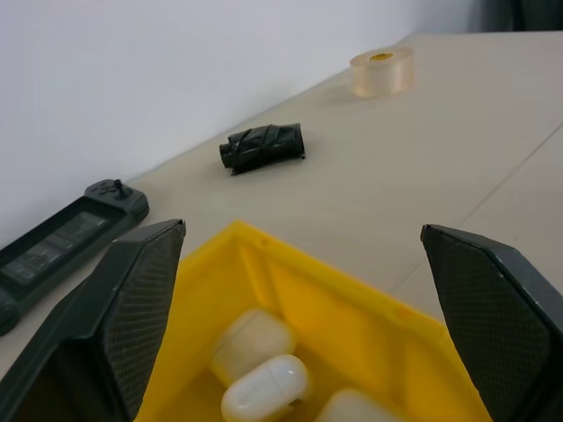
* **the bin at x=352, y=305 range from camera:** 6.8 inches.
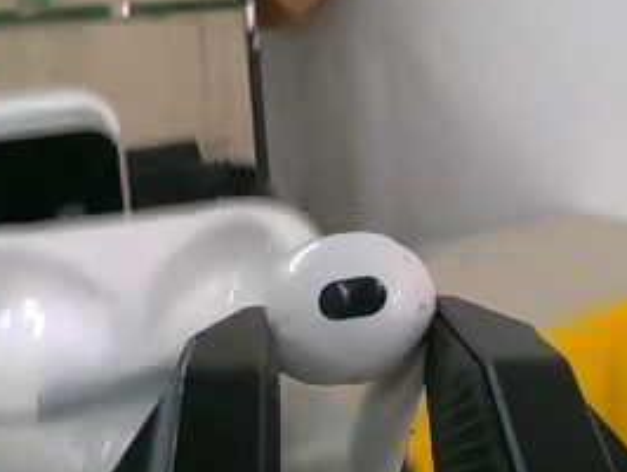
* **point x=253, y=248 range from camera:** 5.0 inches.
